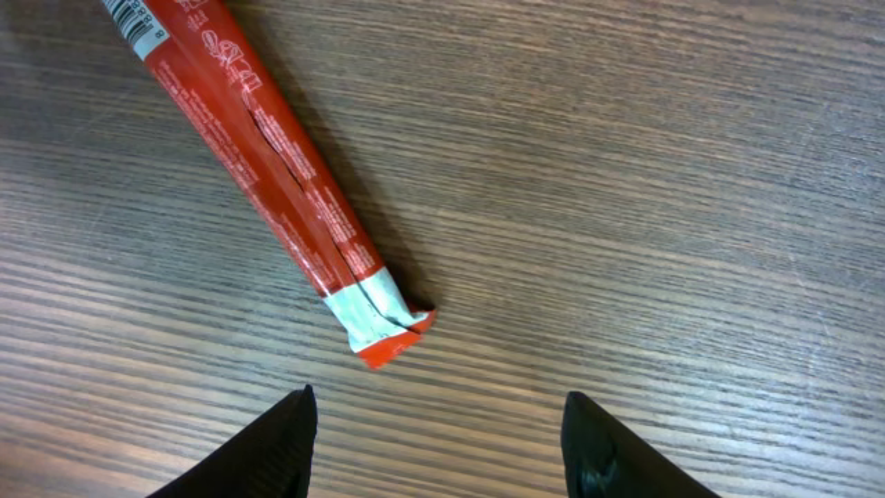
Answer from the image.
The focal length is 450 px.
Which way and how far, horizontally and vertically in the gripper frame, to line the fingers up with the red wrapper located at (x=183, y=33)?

left by 6.6 cm, then up by 7.4 cm

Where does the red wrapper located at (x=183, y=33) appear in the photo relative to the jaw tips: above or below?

above

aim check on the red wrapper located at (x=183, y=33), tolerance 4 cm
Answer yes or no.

no

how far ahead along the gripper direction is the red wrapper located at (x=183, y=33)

5.5 cm

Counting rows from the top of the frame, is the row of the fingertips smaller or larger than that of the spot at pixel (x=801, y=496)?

smaller

